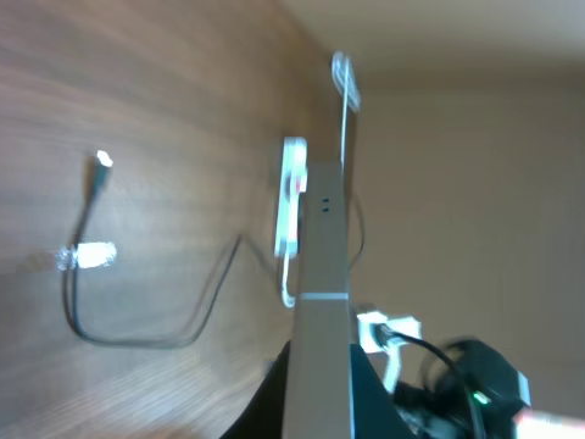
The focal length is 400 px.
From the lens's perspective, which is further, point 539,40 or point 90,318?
point 539,40

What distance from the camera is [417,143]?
1.002 m

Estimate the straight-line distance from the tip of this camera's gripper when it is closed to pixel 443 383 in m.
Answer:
0.309

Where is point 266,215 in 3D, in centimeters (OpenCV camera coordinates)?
(-4.2, -0.7, 66.4)

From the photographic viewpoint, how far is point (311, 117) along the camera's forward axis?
78.9cm

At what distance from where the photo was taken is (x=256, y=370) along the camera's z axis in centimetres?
68.2

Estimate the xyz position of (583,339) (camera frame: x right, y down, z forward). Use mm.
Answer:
(672, 278, 847)

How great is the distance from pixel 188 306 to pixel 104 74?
0.917ft

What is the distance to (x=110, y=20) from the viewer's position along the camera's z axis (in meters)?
0.376

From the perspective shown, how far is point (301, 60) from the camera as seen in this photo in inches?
28.65

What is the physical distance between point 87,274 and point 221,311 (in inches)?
8.97

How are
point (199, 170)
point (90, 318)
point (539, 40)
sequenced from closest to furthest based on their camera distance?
point (90, 318) → point (199, 170) → point (539, 40)

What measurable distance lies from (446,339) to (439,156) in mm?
468

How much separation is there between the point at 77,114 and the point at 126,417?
0.312 metres

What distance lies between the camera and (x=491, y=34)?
674 mm

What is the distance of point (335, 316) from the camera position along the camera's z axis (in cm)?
7.8

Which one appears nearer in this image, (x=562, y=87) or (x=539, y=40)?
(x=539, y=40)

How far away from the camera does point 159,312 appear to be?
18.33 inches

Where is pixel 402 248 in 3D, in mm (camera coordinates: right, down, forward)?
(293, 76, 1024)

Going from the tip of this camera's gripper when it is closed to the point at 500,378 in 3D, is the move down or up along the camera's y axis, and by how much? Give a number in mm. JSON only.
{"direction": "down", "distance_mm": 109}

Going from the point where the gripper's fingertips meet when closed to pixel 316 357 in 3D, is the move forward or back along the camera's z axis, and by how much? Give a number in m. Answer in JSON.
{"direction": "back", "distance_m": 0.023}

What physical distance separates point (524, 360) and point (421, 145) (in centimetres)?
58.6

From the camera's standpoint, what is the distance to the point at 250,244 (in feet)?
2.062

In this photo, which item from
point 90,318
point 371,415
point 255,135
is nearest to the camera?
point 371,415

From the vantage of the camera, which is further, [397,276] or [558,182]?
[397,276]

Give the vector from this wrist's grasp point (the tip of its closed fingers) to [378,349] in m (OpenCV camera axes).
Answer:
(0.073, 0.088, 0.270)

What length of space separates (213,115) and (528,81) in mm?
755
